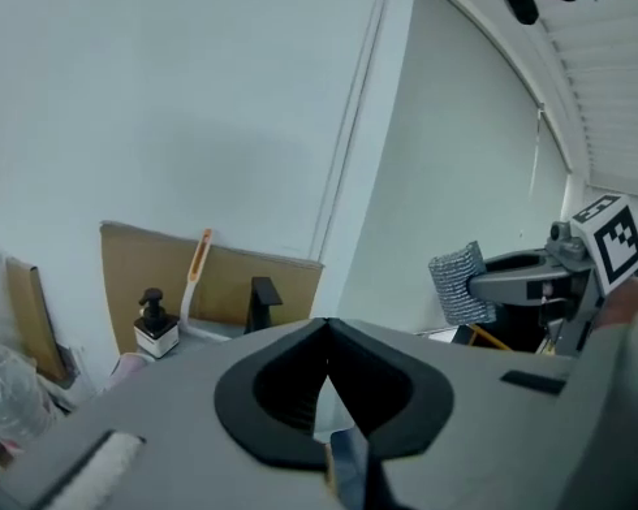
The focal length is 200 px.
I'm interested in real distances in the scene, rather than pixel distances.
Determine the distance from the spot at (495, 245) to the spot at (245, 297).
Looks like 1.631 m.
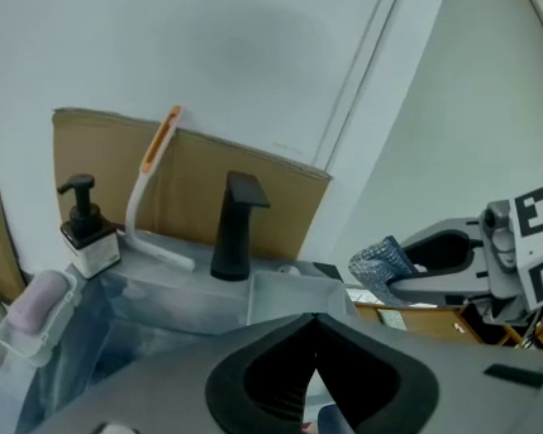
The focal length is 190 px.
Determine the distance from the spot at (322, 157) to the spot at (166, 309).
Looks like 0.404 m.
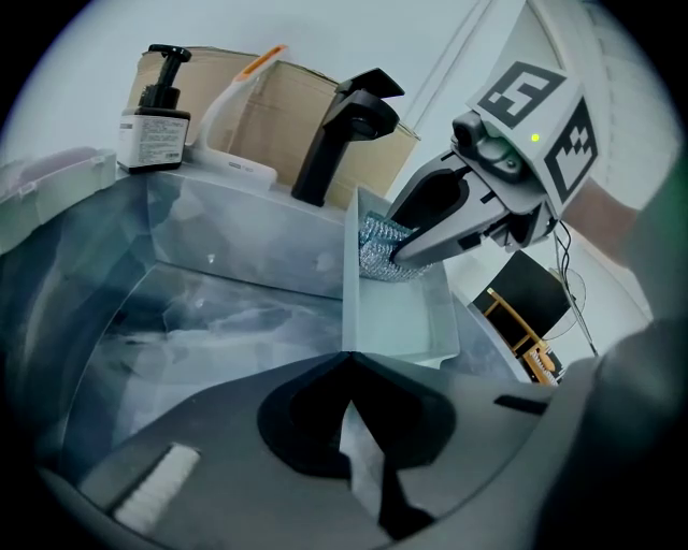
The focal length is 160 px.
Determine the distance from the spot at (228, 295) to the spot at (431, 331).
Looks like 0.283 m.
